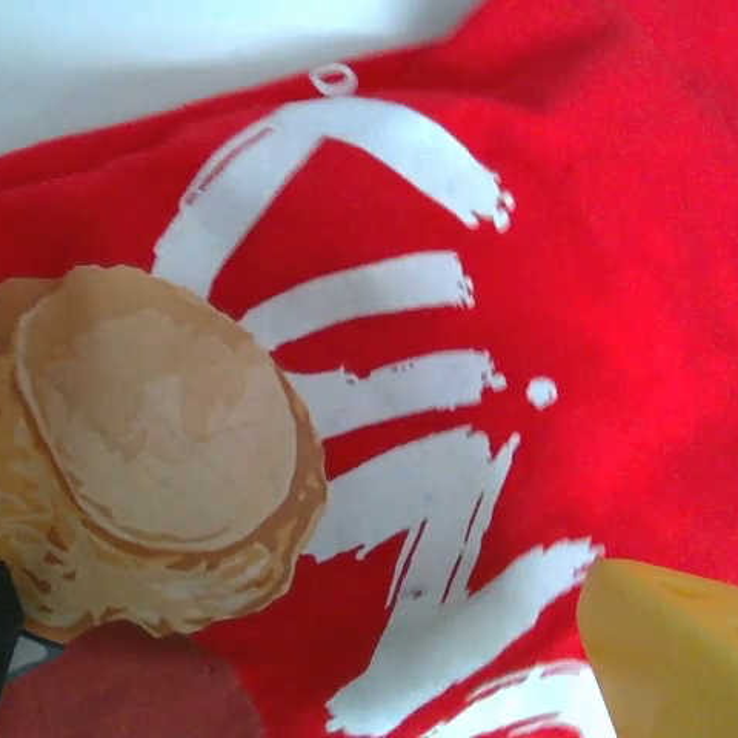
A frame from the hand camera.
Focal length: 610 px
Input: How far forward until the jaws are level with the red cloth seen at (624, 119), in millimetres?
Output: Close to 65 mm.
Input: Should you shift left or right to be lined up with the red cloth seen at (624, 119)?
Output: Easy: right.
